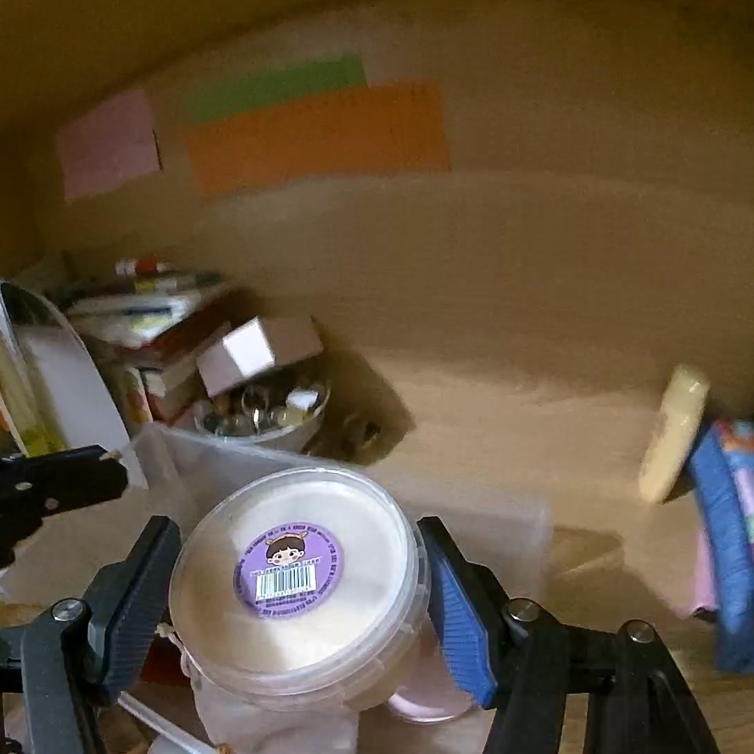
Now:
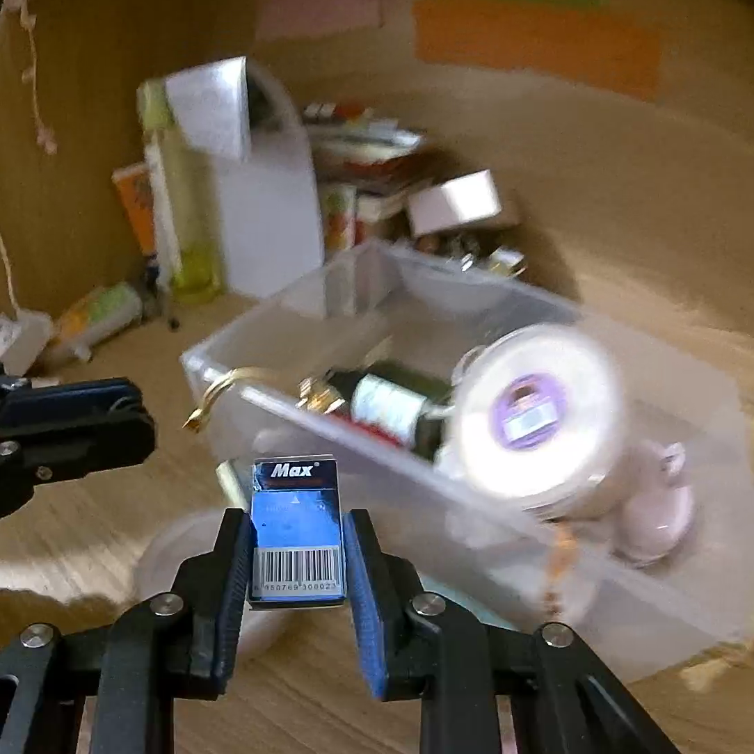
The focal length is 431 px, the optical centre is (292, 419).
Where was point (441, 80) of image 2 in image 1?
[221, 215]
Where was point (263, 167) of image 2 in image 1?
[59, 359]
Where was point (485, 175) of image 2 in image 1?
[258, 324]
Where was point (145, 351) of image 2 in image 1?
hidden
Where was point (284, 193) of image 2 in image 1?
[83, 381]
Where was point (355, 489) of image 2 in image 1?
hidden
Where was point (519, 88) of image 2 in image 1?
[293, 204]
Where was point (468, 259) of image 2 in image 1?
[257, 414]
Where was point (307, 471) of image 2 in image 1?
hidden
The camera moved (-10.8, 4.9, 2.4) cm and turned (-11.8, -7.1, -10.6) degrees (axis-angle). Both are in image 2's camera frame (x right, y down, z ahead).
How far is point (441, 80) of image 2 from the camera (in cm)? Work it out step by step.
In image 1: (221, 215)
Lens distortion: too large to triangulate
Depth by eye ≈ 26.1 cm
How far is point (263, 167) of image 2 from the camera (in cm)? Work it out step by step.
In image 1: (59, 359)
Lens distortion: too large to triangulate
Depth by eye ≈ 29.0 cm
